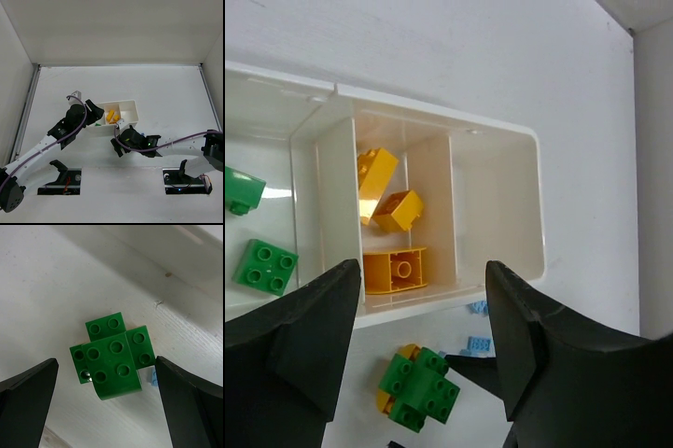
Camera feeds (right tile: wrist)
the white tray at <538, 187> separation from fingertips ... 21.6 cm
